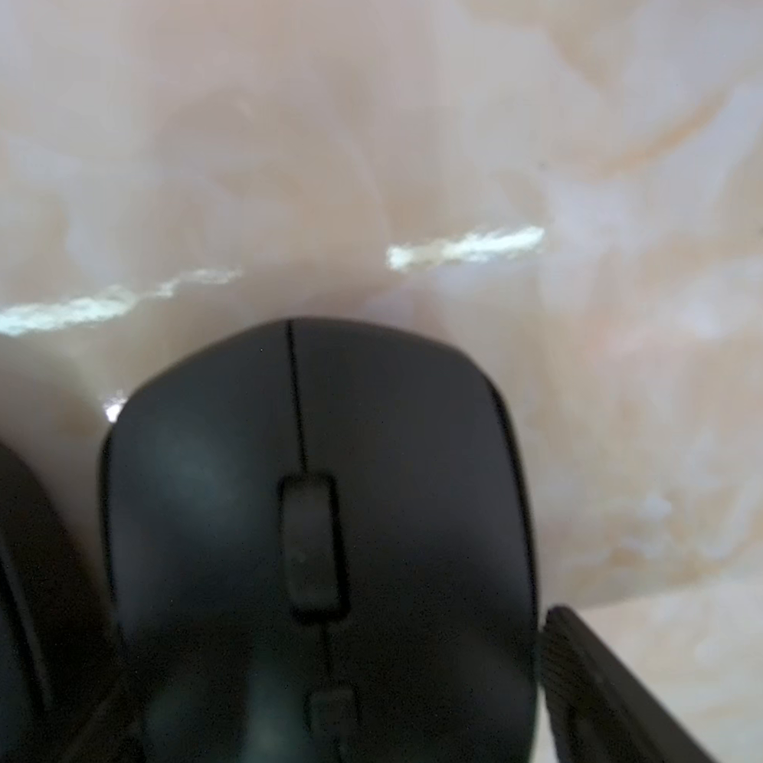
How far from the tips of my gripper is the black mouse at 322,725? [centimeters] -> 3.2 centimeters
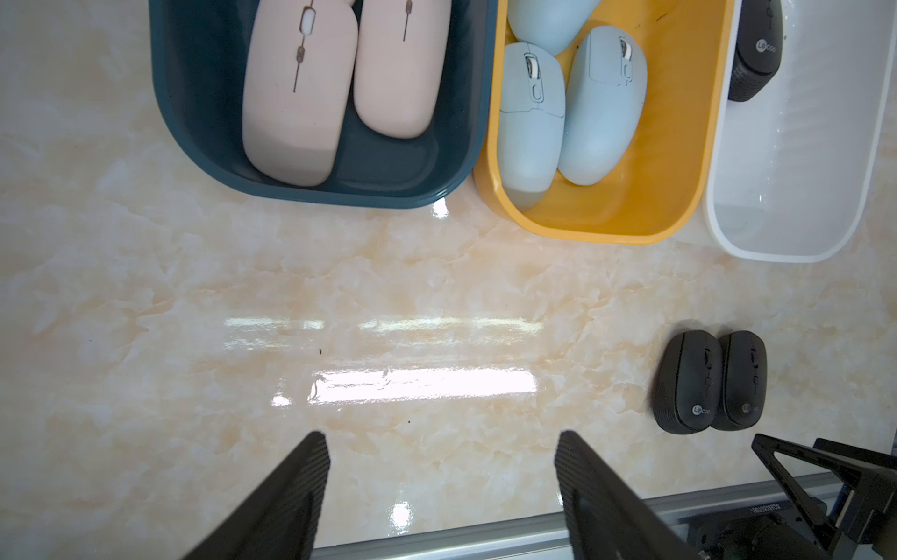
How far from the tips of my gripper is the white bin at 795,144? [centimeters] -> 41.6 centimeters
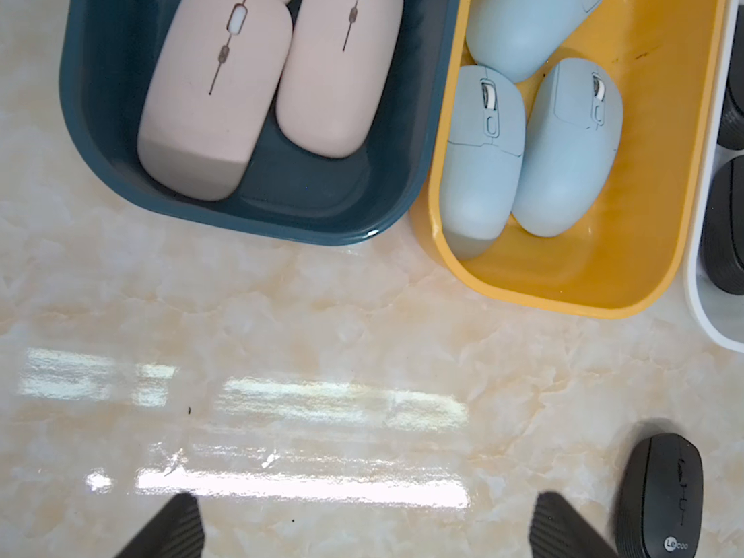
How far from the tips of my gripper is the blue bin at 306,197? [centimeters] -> 20.2 centimeters
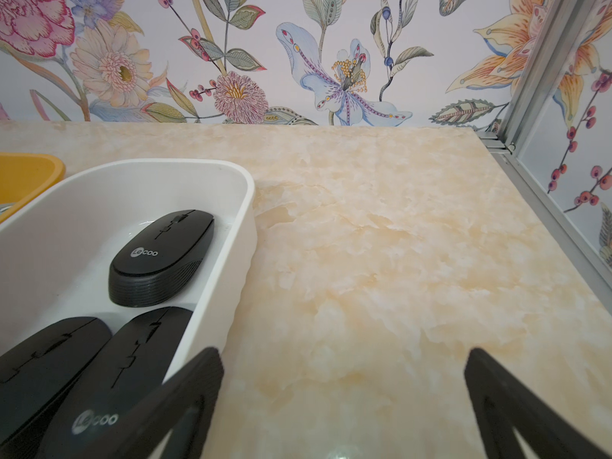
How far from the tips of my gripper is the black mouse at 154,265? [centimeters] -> 17.8 centimeters
